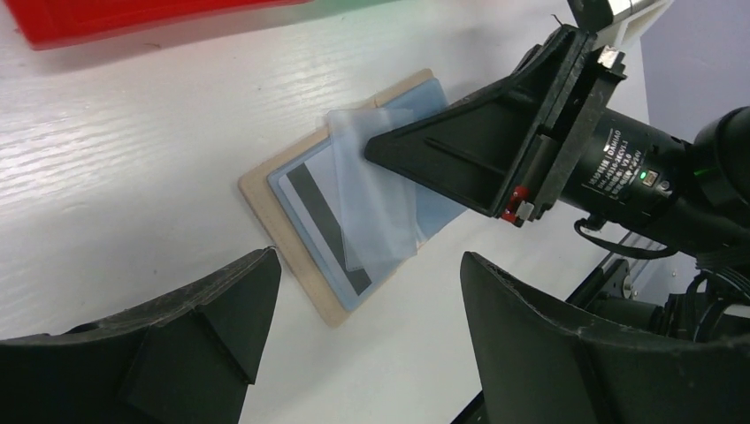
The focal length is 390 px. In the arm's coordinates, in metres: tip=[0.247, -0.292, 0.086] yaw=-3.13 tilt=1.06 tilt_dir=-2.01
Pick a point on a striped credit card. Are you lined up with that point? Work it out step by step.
Striped credit card: at (319, 212)
Going straight down, the gripper lands at: (286, 247)
Error right in the picture ≈ 0.018 m
Error up in the picture ≈ 0.020 m
Picture right, in the arm's axes = (cos(yaw), sin(yaw)) = (cos(-3.13), sin(-3.13)) = (-1.000, -0.012)
Picture up, in the arm's axes = (-sin(yaw), cos(yaw)) = (0.012, -1.000)
Move = error right * picture right + error up * picture up = 0.018 * (-1.000, -0.012) + 0.020 * (0.012, -1.000) = (-0.018, -0.020) m
New position = tip + move = (0.247, -0.292) + (-0.018, -0.020) = (0.229, -0.312) m
Length of the move = sqrt((-0.018)^2 + (-0.020)^2) = 0.027 m
Lined up (within 0.02 m)? 0.027 >= 0.02, so no
